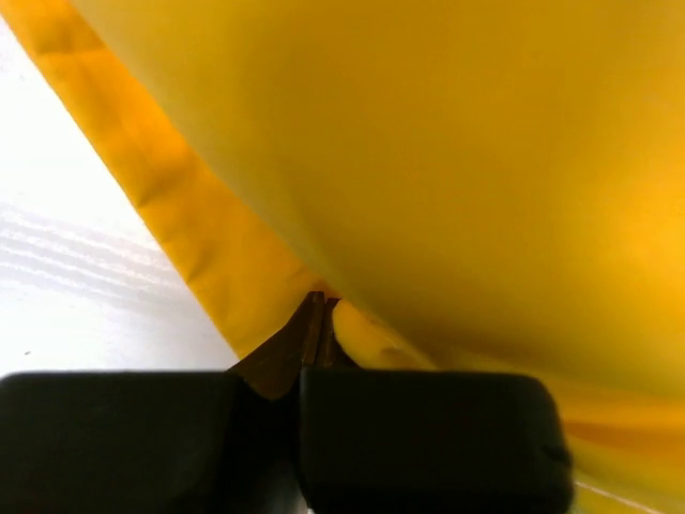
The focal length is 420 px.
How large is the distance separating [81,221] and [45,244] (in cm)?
1.5

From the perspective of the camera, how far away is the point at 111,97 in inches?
5.85

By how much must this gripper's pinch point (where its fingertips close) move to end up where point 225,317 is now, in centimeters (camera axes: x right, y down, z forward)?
(-3.9, 0.5, 1.2)

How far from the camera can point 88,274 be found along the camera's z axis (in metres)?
0.16

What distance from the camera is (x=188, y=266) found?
0.16 meters

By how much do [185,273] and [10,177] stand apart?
6.9cm

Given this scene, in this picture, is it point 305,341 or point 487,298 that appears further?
point 487,298

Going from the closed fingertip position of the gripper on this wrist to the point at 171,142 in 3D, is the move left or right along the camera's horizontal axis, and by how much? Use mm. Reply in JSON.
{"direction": "left", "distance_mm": 58}

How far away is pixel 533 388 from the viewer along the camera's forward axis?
0.04m

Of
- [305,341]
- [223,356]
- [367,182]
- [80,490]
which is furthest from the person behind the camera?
[223,356]

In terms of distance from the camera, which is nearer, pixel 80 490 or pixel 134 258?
pixel 80 490

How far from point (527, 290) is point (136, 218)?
0.14 m

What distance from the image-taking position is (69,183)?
0.15m

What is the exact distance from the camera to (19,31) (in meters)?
0.13

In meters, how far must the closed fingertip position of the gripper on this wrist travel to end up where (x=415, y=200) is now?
0.05

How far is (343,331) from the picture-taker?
0.11 meters

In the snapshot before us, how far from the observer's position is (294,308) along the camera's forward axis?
6.26 inches

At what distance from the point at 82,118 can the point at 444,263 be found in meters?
0.14

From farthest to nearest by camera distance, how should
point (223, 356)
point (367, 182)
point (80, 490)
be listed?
point (223, 356), point (367, 182), point (80, 490)

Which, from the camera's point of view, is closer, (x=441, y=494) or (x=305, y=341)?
(x=441, y=494)

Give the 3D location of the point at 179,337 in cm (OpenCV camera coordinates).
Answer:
(-6.6, 3.1, 17.0)

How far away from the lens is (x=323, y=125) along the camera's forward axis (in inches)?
5.26

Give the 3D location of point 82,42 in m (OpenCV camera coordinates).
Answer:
(-0.088, -0.074, 0.140)

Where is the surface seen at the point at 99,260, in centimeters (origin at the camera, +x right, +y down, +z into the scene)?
(-9.3, 0.0, 15.9)

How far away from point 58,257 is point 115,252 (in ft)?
0.06

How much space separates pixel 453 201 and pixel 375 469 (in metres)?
0.12
